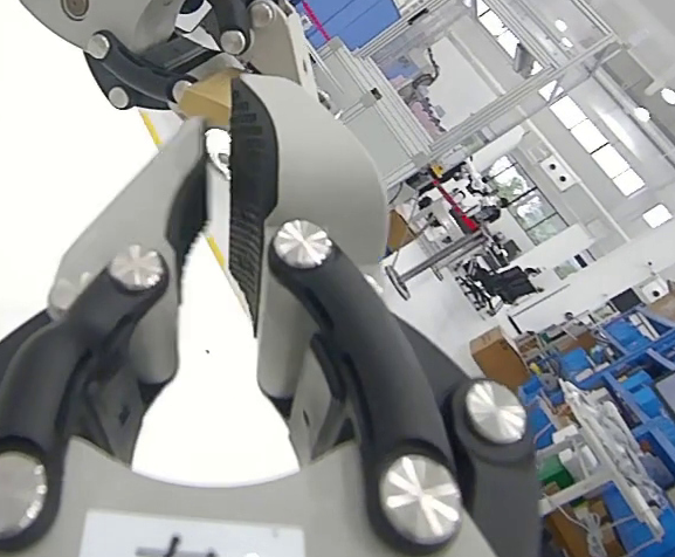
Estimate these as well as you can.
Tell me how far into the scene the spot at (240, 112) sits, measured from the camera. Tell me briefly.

Estimated at 0.12 m.

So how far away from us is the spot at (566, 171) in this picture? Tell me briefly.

6.30 m, roughly.

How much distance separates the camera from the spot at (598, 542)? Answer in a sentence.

It's 2.74 m away.

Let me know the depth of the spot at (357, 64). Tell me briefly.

About 3.08 m from the camera.

